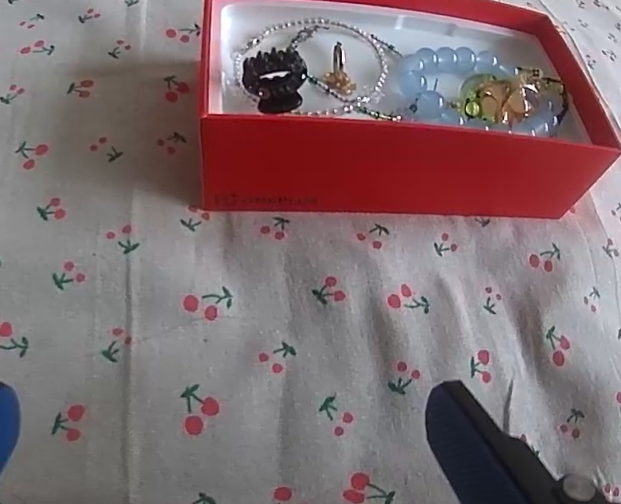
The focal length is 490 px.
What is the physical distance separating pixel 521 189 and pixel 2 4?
0.295 meters

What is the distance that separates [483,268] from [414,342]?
5.0 centimetres

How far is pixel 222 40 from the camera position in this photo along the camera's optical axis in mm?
188

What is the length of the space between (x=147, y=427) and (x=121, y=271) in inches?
2.33

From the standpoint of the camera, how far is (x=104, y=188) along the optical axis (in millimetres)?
184

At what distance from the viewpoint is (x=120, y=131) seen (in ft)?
0.651

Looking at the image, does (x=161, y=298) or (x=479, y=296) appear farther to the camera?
(x=479, y=296)

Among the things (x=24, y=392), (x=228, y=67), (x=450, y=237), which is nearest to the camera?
(x=24, y=392)

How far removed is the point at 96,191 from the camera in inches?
7.16

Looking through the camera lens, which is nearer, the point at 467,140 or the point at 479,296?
the point at 467,140

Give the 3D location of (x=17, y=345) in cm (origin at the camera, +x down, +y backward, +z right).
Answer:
(3.5, -15.2, -10.5)

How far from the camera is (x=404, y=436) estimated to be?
17.0 centimetres

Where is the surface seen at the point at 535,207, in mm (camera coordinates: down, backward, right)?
(-20, -216, 108)

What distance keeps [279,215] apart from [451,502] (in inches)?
5.17

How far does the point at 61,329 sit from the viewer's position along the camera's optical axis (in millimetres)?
158

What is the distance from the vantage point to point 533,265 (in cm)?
21.3

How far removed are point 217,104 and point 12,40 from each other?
14.3cm

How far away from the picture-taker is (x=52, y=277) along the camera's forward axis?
16.4 cm

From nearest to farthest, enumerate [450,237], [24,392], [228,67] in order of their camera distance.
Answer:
[24,392]
[228,67]
[450,237]

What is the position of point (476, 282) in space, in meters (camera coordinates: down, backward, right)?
(0.013, -0.205, 0.073)

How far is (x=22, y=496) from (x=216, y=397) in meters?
0.077

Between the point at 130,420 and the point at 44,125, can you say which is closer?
the point at 130,420

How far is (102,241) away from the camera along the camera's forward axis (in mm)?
174
